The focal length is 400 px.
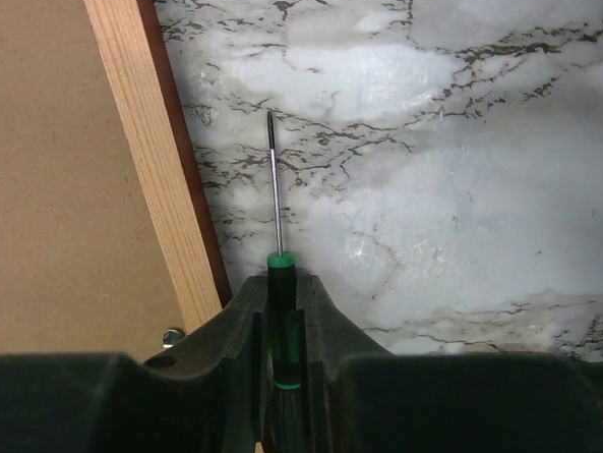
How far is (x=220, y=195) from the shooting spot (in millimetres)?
143

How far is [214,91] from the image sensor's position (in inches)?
5.26

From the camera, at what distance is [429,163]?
0.464 feet

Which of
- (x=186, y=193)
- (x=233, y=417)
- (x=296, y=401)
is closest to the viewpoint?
(x=233, y=417)

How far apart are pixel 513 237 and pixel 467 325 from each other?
39 mm

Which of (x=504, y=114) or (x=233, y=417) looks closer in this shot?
(x=233, y=417)

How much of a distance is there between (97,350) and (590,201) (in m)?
0.194

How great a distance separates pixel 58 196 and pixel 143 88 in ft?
0.169

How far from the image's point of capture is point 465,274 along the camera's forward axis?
0.502ft

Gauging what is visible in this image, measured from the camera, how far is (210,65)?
131 mm

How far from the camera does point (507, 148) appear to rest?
141 mm

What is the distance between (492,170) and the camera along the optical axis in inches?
5.61

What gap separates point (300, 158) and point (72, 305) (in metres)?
0.100

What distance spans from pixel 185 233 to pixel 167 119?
35mm

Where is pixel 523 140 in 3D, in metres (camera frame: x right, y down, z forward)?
(0.078, -0.030, 0.140)

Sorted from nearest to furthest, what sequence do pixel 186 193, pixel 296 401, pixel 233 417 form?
1. pixel 233 417
2. pixel 186 193
3. pixel 296 401

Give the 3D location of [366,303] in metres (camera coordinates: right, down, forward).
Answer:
(0.025, 0.030, 0.155)

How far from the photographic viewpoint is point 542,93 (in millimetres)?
136

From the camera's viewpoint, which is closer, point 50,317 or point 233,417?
point 233,417

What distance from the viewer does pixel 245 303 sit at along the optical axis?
109 millimetres

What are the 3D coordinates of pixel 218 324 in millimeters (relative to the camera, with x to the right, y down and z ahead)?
(-20, 23, 95)

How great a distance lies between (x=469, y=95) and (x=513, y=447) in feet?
0.425
